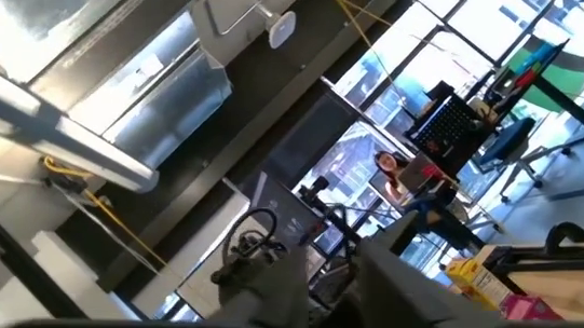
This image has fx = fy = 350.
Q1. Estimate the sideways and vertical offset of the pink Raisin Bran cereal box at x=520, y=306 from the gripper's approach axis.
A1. Right by 209 millimetres and down by 170 millimetres.

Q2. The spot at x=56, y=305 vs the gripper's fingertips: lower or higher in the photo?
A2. Lower.

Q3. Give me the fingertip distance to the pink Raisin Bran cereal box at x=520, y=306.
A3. About 328 millimetres.

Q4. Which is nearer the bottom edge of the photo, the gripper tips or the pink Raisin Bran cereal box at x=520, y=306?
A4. The pink Raisin Bran cereal box at x=520, y=306.

